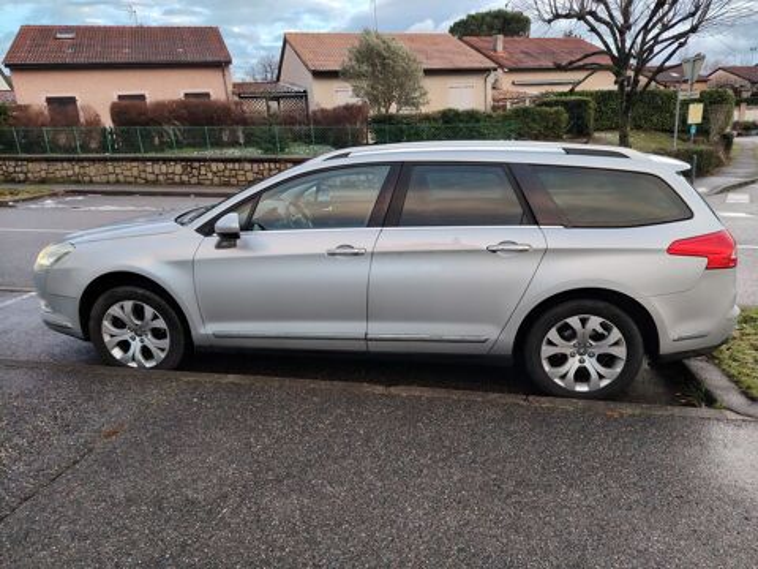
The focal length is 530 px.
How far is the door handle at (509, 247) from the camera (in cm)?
287.3
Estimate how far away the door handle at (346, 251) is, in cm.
302.9
